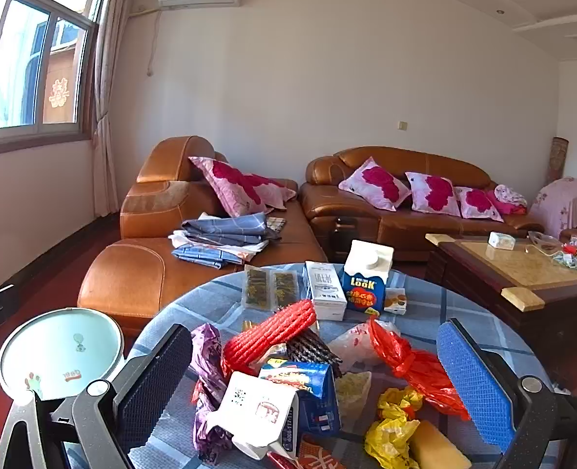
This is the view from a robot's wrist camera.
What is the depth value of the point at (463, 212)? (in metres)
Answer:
Roughly 2.31 meters.
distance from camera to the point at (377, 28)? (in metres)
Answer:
Roughly 2.44 meters.
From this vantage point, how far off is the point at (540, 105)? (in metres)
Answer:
Roughly 2.73 meters.
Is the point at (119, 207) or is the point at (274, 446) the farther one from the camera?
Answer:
The point at (119, 207).
